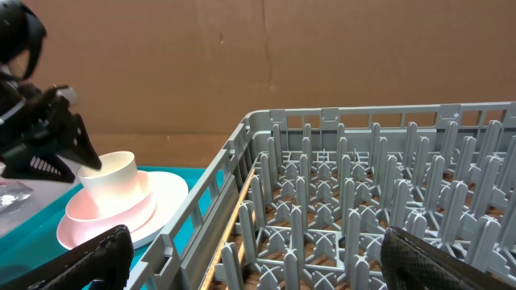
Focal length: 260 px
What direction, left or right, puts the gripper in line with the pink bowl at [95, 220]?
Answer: Left.
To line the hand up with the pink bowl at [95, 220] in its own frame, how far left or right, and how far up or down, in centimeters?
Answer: Left by 19.9 cm, then down by 14.7 cm.
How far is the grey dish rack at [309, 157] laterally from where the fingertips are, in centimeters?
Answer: Right by 8.7 cm.
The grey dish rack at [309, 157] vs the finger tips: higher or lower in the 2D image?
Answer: Higher.
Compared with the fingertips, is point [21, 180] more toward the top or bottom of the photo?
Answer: Top.
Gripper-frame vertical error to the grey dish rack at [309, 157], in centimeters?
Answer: Down by 13.1 cm.
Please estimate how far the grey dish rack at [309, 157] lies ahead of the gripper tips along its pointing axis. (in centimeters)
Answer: Roughly 31.9 cm.
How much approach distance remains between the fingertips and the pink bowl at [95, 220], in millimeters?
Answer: Roughly 179 mm.
